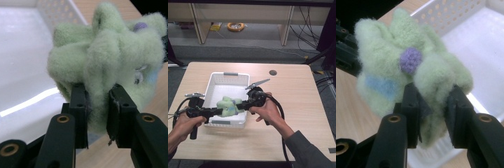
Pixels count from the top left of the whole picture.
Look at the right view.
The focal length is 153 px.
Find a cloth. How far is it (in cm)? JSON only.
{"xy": [408, 70], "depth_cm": 8.8}
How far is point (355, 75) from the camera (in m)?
0.148
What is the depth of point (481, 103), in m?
0.231
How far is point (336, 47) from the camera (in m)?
0.134
